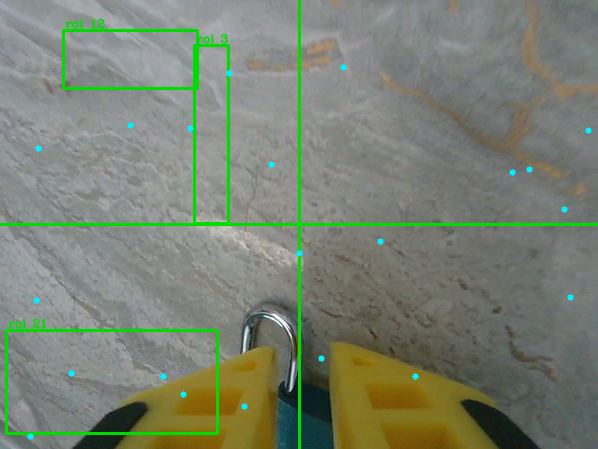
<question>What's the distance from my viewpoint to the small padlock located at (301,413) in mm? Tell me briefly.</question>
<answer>Depth: 100 mm.</answer>
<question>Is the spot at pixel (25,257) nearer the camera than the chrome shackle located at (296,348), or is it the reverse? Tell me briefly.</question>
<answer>The chrome shackle located at (296,348) is closest.</answer>
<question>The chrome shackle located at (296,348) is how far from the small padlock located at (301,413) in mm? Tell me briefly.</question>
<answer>Best guess: 17 mm.</answer>
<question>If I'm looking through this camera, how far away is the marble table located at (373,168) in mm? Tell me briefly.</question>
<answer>Maybe 87 mm.</answer>
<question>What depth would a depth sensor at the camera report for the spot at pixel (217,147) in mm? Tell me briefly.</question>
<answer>It's roughly 101 mm from the lens.</answer>
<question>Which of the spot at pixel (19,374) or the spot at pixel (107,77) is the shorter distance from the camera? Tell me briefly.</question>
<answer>It looks like the spot at pixel (107,77) is nearer.</answer>
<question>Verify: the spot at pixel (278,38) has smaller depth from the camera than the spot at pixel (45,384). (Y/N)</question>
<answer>Y</answer>
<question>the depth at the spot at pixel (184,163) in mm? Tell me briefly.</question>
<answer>The depth is 106 mm.</answer>
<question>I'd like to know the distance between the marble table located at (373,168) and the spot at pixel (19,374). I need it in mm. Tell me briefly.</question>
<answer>Estimated: 183 mm.</answer>
